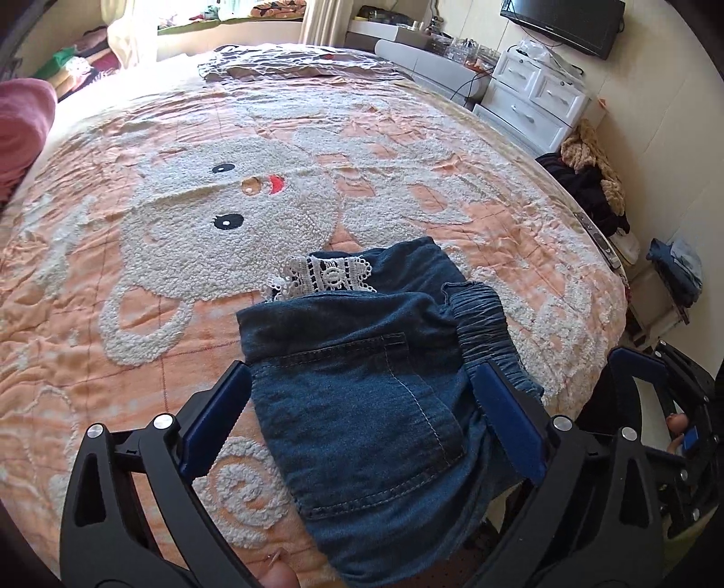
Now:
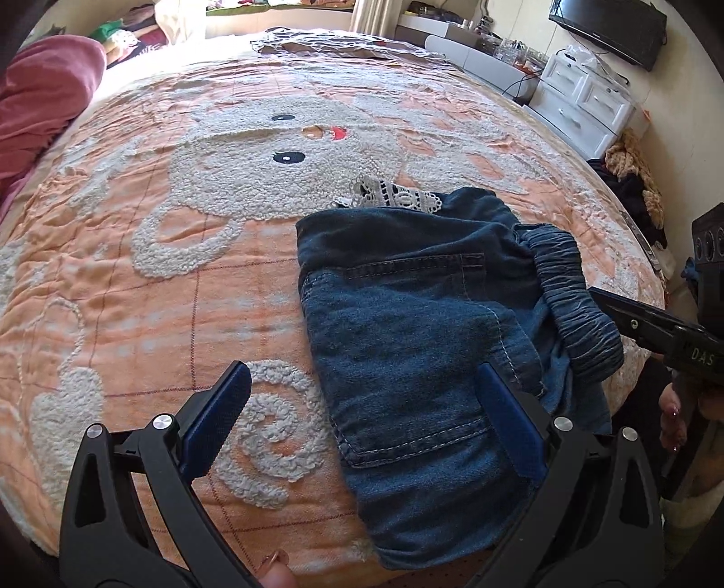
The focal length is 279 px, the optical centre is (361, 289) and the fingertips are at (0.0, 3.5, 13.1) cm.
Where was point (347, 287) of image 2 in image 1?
[284, 377]
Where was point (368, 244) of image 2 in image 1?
[298, 334]
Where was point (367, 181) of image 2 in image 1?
[294, 265]
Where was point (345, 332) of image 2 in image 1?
[284, 420]
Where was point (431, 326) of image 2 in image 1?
[351, 412]
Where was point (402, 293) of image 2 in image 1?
[329, 379]
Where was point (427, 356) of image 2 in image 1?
[348, 438]
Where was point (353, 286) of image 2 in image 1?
[289, 375]
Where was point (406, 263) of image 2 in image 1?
[332, 351]
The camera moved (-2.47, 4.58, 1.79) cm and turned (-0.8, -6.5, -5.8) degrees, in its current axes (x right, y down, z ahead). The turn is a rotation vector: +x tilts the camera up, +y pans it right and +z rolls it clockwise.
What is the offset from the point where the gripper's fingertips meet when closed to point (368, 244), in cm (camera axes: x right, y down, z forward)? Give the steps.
In image 1: (298, 334)
Lens distortion: small
Without the rotation = (298, 334) rotated by (0.8, 6.5, 5.8) degrees = (327, 324)
Shift in y = 324 - 244 = 80 px
Pixels from centre = 324 - 289 = 35 px
Depth = (focal length * move down - pixels from centre * move ahead) / shift = (279 * 4.58 - 35 * 1.79) / 80 = (1277.82 - 62.65) / 80 = 1215.17 / 80 = 15.2 cm
Right of the camera = (x - centre x) * depth / focal length = (368 - 361) * 15.2 / 279 = 0.4 cm
Down from the camera = (y - centre y) * depth / focal length = (244 - 289) * 15.2 / 279 = -2.5 cm
From the fingertips = (right, down, depth) - fingertips = (0.4, -2.5, 15.2) - (0.0, 3.5, 13.1) = (0.4, -6.0, 2.1) cm
Would the fingertips close on that exact spot? no
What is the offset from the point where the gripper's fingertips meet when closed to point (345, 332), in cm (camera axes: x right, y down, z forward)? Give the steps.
In image 1: (284, 420)
Lens distortion: too large to triangulate
Depth ~ 12.1 cm
Right of the camera = (x - centre x) * depth / focal length = (345 - 361) * 12.1 / 279 = -0.7 cm
Down from the camera = (y - centre y) * depth / focal length = (332 - 289) * 12.1 / 279 = 1.9 cm
From the fingertips = (right, down, depth) - fingertips = (-0.7, 1.9, 12.1) - (0.0, 3.5, 13.1) = (-0.7, -1.6, -1.0) cm
Would the fingertips close on that exact spot? maybe
